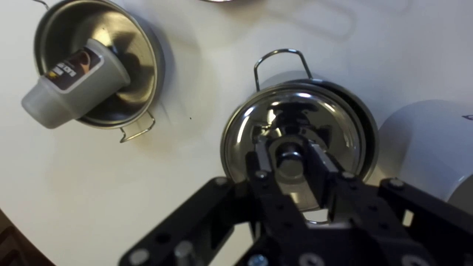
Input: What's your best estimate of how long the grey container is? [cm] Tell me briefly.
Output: 7.3 cm.
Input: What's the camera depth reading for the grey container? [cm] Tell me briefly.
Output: About 20.0 cm.
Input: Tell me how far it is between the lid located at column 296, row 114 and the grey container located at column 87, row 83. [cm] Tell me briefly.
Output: Roughly 15.3 cm.
